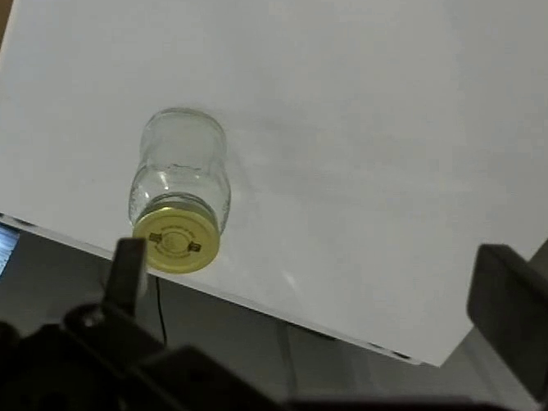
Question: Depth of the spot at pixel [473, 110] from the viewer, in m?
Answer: 0.611m.

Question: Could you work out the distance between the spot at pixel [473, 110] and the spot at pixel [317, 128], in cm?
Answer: 15.2cm.

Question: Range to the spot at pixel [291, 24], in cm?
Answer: 55.0cm.

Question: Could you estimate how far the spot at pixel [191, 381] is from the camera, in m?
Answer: 0.090m.

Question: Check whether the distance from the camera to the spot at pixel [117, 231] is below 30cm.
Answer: No.

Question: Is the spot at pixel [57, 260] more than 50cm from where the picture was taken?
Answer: Yes.

